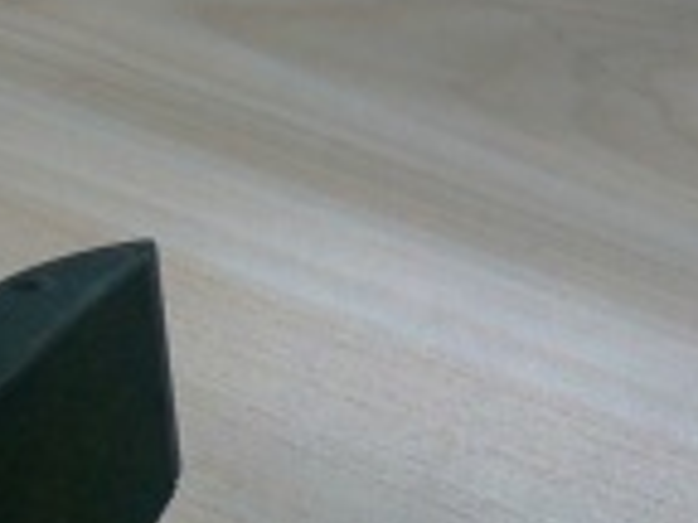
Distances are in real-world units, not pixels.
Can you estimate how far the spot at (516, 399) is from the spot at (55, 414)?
Around 137 mm
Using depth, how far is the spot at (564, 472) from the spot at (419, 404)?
Around 32 mm
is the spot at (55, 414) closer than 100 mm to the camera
Yep
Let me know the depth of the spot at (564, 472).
Around 193 mm
